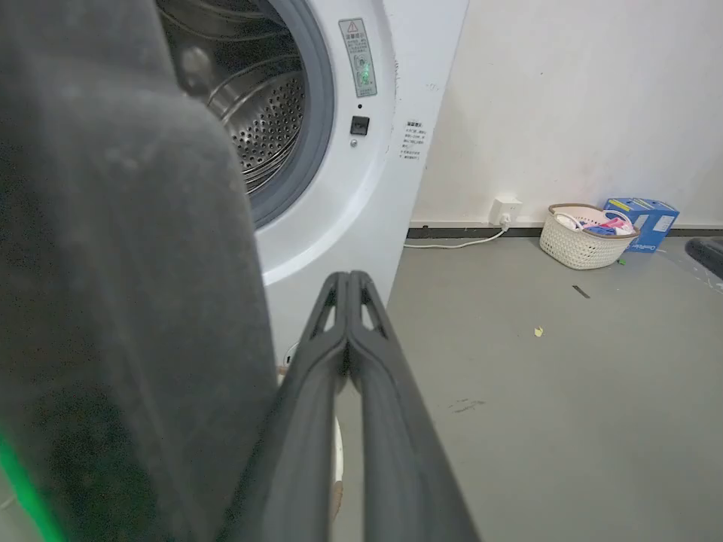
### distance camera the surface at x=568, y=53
~101.6cm

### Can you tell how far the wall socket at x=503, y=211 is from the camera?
~128.0cm

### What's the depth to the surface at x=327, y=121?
~43.1cm

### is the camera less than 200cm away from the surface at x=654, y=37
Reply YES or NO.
YES

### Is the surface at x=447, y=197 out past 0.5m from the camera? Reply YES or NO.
YES

